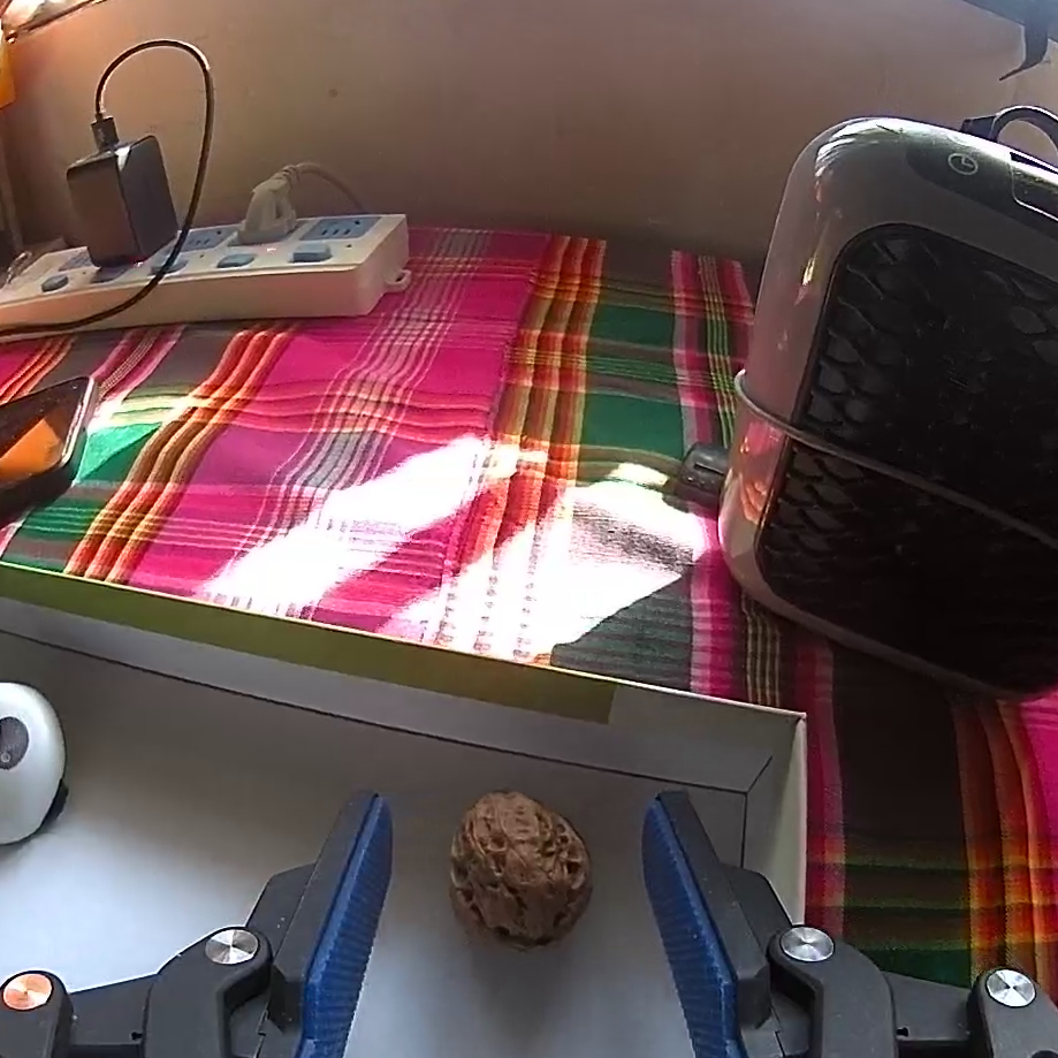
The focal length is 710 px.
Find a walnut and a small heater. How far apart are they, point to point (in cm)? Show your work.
Walnut: pixel (518, 859), depth ≈ 11.7 cm
Small heater: pixel (991, 387), depth ≈ 10.8 cm
Difference in the image plane ≈ 12.5 cm
Depth difference = 11.7 − 10.8 = 0.9 cm
Straight-line distance = √(difference in the image plane² + depth difference²) = √(12.5² + 0.9²) = 12.5 cm
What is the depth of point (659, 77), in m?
0.292
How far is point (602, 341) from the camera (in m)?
0.277
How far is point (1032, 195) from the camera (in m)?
0.084
